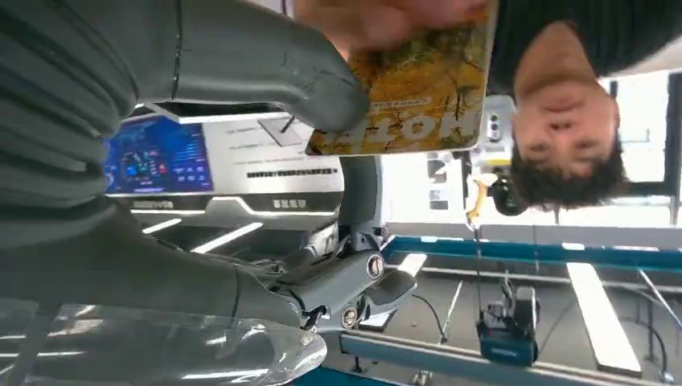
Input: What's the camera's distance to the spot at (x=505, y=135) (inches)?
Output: 63.3 in
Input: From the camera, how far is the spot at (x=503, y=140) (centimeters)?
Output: 161.2 cm
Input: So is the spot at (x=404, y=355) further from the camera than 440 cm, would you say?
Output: No
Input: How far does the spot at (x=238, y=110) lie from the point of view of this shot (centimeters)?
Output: 105.7 cm
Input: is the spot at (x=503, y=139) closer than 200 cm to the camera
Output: Yes
